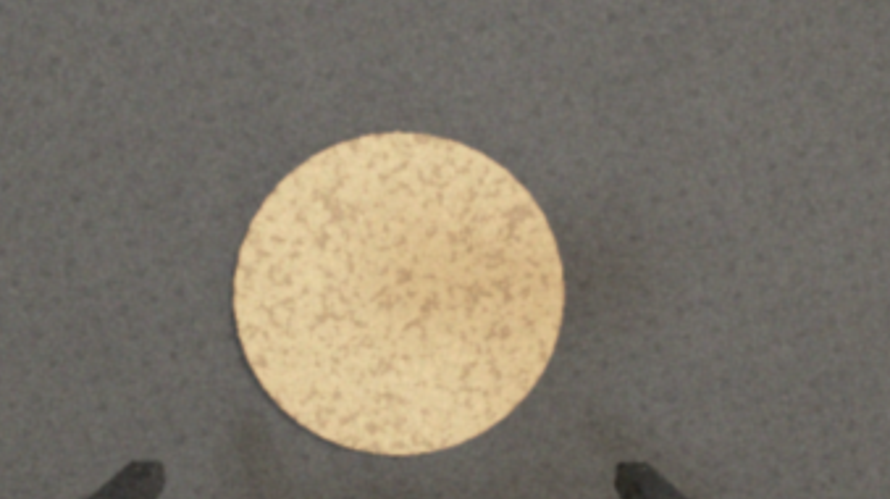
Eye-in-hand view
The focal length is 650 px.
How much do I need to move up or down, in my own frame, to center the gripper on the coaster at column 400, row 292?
up 23 millimetres

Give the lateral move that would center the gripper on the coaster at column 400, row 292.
right 3 millimetres

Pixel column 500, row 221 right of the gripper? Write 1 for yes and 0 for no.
1

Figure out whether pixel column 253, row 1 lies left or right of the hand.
left

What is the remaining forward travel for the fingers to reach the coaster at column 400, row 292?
approximately 62 millimetres

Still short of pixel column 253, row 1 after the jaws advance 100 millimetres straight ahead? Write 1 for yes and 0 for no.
0

